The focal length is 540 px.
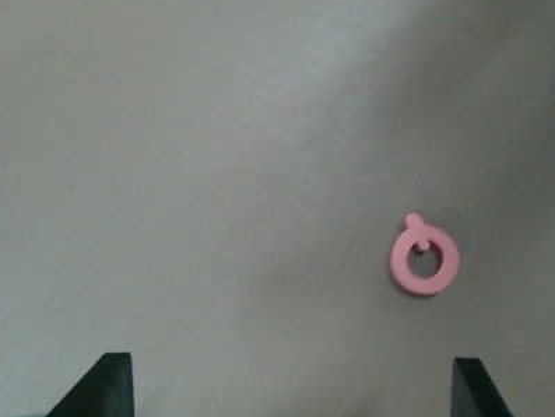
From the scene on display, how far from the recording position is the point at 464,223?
0.263 m

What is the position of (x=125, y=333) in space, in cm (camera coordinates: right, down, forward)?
(-6.8, 5.6, 25.6)

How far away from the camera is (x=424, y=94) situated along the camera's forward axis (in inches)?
10.65

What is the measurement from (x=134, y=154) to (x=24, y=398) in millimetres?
118

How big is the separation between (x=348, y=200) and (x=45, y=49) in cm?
16.5

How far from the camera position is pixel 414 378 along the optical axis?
0.836 feet

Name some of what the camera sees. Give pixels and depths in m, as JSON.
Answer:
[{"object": "red letter", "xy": [422, 259], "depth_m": 0.260}]

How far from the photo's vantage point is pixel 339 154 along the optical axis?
266mm

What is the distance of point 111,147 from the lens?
0.265 m

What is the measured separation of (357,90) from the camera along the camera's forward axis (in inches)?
10.63

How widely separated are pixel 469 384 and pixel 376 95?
0.171m

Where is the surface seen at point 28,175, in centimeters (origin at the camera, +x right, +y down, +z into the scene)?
(-11.6, -1.6, 26.3)

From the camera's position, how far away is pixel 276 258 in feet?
0.853

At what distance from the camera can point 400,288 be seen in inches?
10.20

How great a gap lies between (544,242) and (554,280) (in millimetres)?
19
